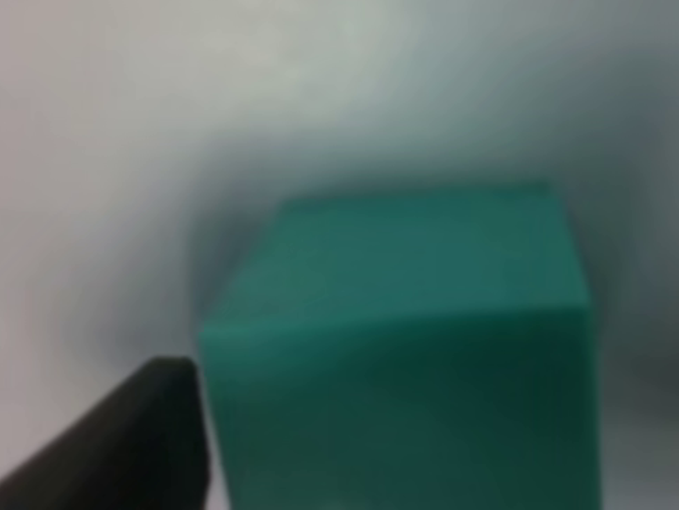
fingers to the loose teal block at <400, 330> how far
30 mm
